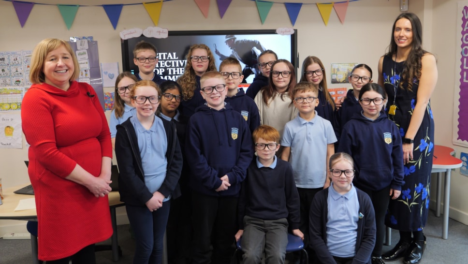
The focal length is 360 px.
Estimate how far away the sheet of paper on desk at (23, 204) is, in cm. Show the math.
Edges: (14, 209), (35, 207)
Physical span ≈ 12.9 cm
Span in pixels = √((35 - 14)² + (209 - 207)²) = 21 px
Distance from the camera = focal length × physical span / span in pixels = 360 × 12.9 / 21 = 221.1 cm
